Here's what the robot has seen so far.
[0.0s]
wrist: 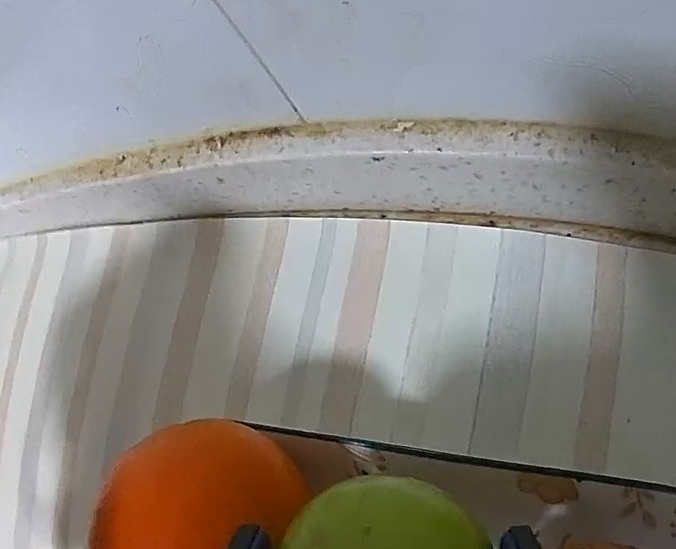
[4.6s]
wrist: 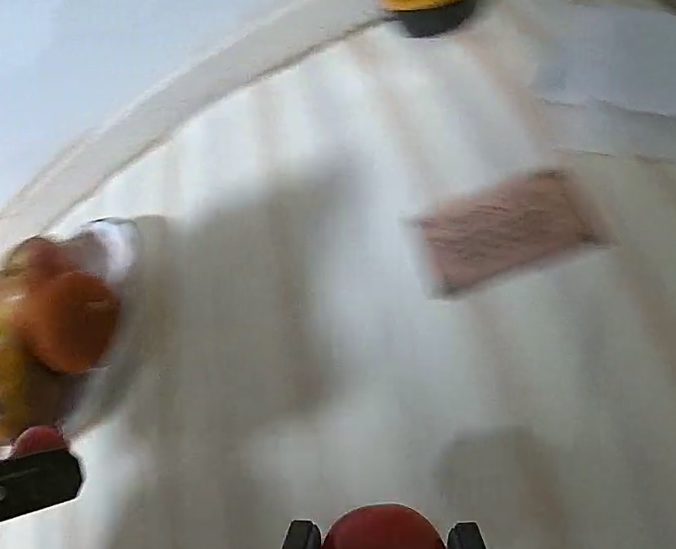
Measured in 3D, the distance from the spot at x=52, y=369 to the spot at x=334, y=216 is 17.1 centimetres.
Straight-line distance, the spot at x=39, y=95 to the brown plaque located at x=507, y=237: 36.2 centimetres.
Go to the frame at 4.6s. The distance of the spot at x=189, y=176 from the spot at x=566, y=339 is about 26.6 centimetres.
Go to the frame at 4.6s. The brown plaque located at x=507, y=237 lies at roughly 20.8 centimetres from the camera.
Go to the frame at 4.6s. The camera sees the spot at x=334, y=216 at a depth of 25.8 centimetres.
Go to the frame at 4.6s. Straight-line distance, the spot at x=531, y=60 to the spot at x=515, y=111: 4.7 centimetres.
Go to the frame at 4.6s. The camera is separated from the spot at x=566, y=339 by 17.4 centimetres.
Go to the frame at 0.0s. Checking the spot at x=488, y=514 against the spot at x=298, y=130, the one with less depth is the spot at x=488, y=514.
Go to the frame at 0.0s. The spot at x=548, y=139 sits 15.4 centimetres from the camera.
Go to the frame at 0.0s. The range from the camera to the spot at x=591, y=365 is 16.3 centimetres.
